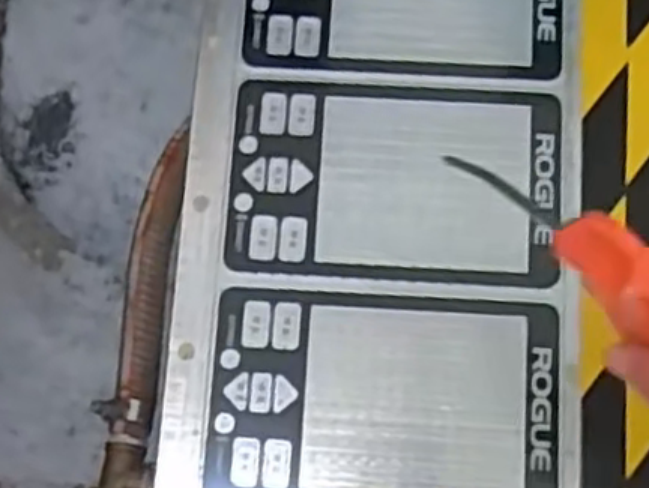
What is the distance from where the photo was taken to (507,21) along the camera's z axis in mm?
586

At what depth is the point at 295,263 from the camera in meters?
0.559

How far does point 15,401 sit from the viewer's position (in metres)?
0.748

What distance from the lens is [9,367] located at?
750 millimetres

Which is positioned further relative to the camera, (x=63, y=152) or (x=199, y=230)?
(x=63, y=152)

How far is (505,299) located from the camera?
551 mm

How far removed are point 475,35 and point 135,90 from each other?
0.312 meters

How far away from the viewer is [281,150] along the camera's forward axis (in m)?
0.574

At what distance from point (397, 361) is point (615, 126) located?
0.187m

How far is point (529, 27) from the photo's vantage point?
584 mm

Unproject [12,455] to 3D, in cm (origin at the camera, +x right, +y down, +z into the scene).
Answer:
(-23.0, 15.6, 73.8)

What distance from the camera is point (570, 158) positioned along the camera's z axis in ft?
1.846

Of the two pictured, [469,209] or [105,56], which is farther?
[105,56]

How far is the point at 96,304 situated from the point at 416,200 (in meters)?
0.291

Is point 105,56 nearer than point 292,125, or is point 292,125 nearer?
point 292,125

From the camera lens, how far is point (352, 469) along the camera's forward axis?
533mm

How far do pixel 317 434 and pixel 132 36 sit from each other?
1.329 ft

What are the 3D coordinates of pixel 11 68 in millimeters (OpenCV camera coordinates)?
(-254, -143, 804)

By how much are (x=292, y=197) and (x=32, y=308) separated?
11.08 inches

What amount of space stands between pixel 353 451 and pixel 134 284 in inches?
6.82

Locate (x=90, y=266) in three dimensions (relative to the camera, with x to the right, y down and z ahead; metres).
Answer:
(-0.175, 0.017, 0.743)
